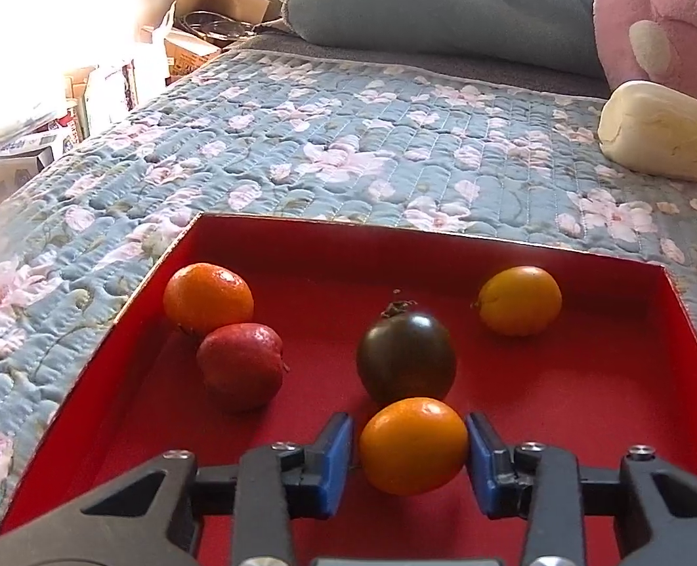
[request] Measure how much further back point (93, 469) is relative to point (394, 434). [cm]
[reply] Approx. 2.9 centimeters.
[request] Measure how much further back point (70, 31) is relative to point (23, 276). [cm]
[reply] Approx. 100.6 centimeters.
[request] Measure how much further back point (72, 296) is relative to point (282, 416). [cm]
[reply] Approx. 5.4 centimeters.
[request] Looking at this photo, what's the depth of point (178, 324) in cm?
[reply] Approx. 19.7 centimeters.
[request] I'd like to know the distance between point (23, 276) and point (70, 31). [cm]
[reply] Approx. 149.1 centimeters.
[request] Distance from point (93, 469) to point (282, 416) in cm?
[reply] Approx. 8.0 centimeters.
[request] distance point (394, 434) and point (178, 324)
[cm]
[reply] Approx. 10.9 centimeters.
